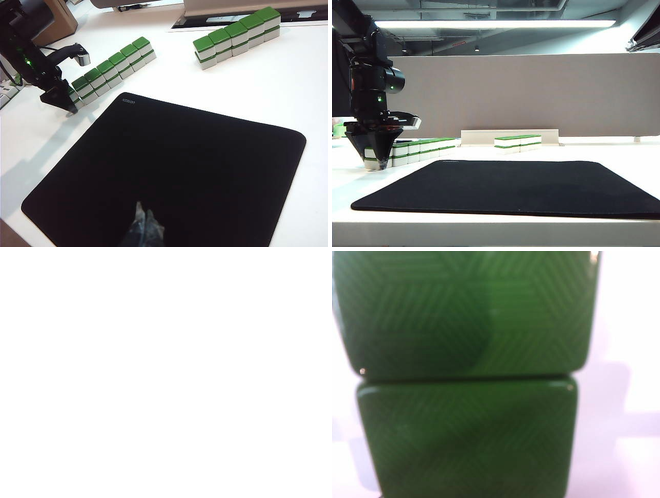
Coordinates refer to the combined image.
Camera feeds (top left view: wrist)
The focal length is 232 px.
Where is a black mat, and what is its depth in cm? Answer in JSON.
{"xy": [174, 175], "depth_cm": 33.4}
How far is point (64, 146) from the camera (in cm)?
46.4
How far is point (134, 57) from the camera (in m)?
0.538
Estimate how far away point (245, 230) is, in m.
0.260
